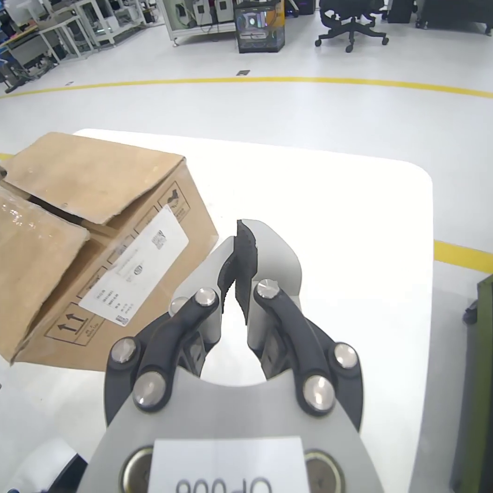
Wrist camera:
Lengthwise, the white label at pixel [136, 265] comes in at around 0.130 m.
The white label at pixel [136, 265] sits 0.243 m from the camera.
